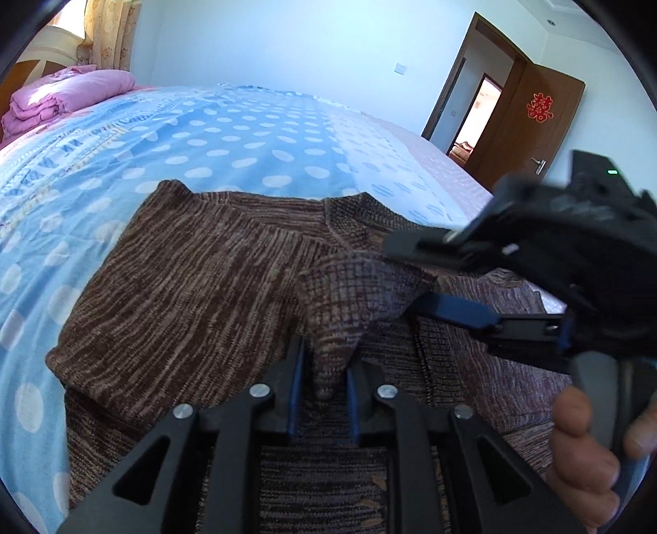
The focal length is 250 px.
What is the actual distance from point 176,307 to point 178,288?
0.044 feet

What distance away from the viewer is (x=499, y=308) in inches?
7.80

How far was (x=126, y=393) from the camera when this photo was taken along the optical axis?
0.262ft

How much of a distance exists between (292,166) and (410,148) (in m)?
0.528

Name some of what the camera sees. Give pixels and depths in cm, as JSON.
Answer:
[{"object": "bed", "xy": [230, 136], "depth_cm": 32.4}, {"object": "cuff", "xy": [348, 296], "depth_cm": 10.0}, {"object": "brown sweater", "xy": [197, 279], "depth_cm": 13.3}]

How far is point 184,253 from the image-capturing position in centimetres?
14.3

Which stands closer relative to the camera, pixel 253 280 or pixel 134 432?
pixel 134 432

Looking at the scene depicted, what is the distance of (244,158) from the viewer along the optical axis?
0.896 ft

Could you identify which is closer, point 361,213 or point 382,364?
point 382,364

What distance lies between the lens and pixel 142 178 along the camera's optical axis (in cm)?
20.3

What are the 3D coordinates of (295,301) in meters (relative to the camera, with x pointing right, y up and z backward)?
(-0.014, -0.012, -0.142)

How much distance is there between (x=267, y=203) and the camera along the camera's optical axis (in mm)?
199

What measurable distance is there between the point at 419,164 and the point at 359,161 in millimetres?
249

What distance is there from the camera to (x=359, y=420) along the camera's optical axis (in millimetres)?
65

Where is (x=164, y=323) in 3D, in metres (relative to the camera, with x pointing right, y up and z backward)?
(-0.081, -0.022, -0.111)

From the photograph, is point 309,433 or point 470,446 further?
point 309,433

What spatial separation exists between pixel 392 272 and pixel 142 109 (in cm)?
64.2

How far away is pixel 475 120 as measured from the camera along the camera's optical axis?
9.781ft
